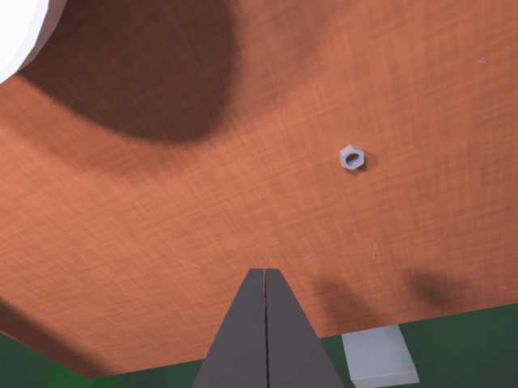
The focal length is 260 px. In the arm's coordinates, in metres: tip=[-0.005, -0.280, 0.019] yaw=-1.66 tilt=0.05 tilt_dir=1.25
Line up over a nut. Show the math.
Nut: pixel (354, 162)
Spot straight below the gripper: (266, 201)
Error right in the picture ≈ 0.055 m
Error up in the picture ≈ 0.036 m
Picture right, in the arm's axes = (cos(yaw), sin(yaw)) = (cos(-1.66), sin(-1.66)) = (-0.089, -0.996)
Picture up, in the arm's axes = (-sin(yaw), cos(yaw)) = (0.996, -0.089)
Move = error right × picture right + error up × picture up = 0.055 × (-0.089, -0.996) + 0.036 × (0.996, -0.089) = (0.031, -0.058) m
Goal = tip + move = (-0.005, -0.280) + (0.031, -0.058) = (0.026, -0.338) m
Length of the move = √(0.031² + (-0.058)²) = 0.066 m
Lined up to begin with (within 0.02 m)? 0.066 ≥ 0.02, so no
